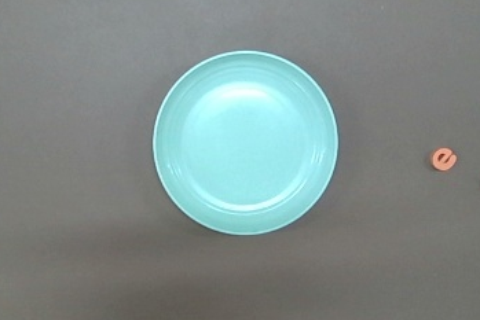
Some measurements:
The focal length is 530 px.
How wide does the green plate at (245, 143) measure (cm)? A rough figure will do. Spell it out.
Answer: Twenty centimetres.
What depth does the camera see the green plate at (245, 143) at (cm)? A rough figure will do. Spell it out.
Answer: Fifty-nine centimetres.
